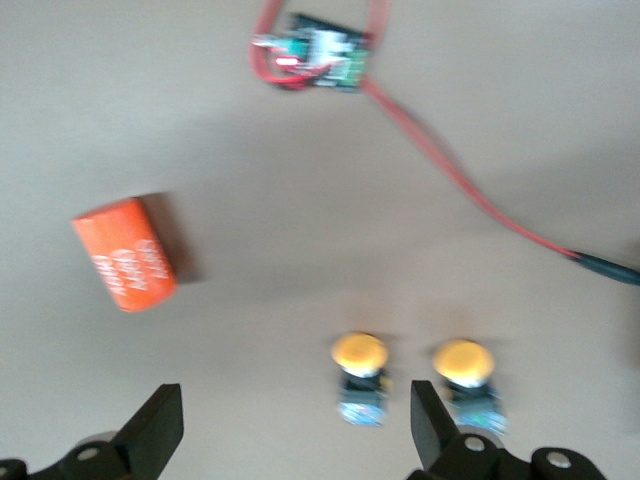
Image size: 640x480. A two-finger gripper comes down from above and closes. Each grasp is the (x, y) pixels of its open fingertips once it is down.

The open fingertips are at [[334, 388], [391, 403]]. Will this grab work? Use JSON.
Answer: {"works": true}

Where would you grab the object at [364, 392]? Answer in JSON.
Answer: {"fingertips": [[330, 373], [398, 375]]}

